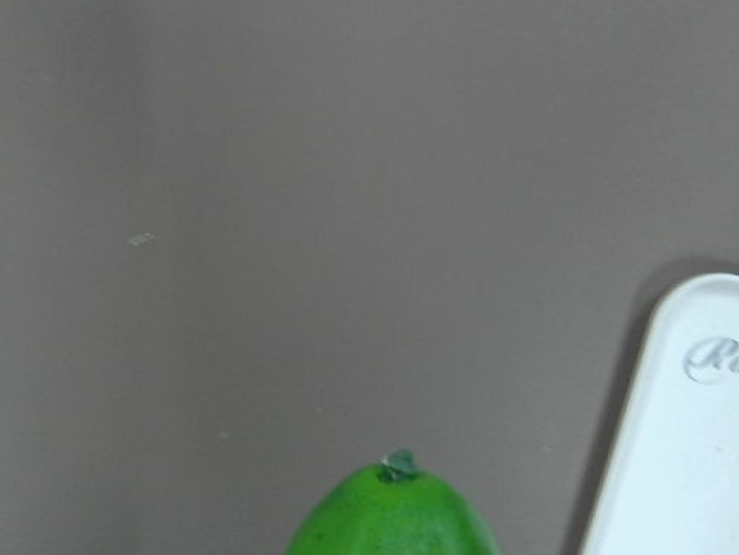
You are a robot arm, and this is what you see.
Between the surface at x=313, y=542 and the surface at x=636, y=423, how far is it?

Somewhere around 294 mm.

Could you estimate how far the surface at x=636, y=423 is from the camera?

About 403 mm from the camera.

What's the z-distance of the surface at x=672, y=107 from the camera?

That's 378 mm.

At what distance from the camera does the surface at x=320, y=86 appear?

Roughly 366 mm.

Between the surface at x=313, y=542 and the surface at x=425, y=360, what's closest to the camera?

The surface at x=313, y=542 is nearer the lens.

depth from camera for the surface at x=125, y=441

I'd say 391 mm.

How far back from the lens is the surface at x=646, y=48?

I'd estimate 372 mm.

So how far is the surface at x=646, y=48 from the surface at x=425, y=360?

Estimated: 201 mm.

